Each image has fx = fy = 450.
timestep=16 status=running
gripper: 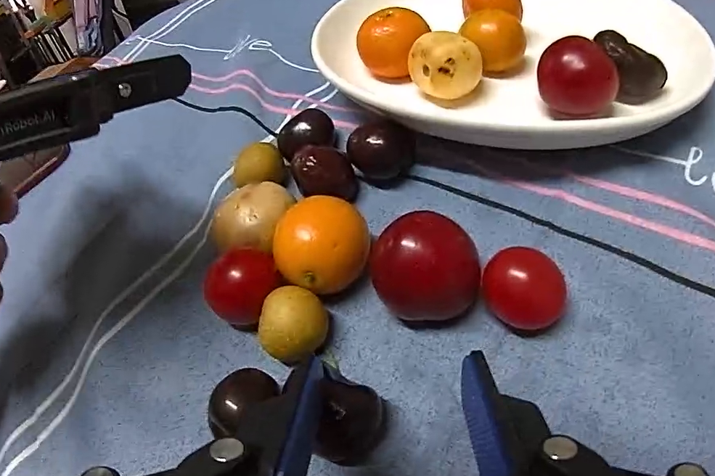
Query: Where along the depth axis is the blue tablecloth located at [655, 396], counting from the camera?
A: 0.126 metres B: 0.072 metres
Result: A
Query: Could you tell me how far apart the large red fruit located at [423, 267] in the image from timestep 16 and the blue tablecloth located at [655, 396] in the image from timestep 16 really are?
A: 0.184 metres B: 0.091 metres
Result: B
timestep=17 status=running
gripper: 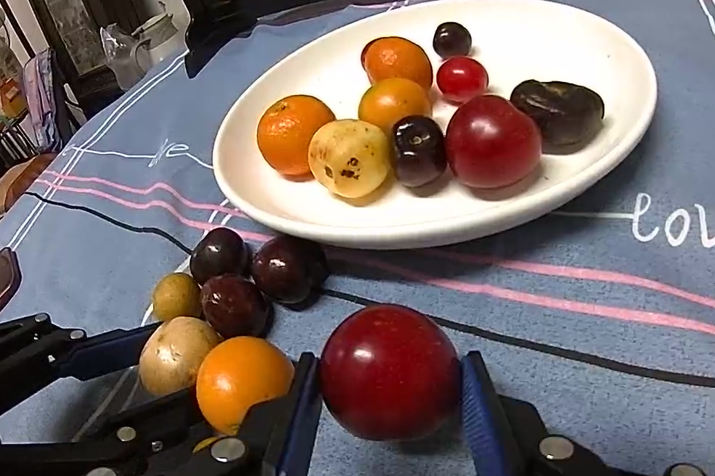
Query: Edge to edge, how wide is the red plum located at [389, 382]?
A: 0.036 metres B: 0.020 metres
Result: A
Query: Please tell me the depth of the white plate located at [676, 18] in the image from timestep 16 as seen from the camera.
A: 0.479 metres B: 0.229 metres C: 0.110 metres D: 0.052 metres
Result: B
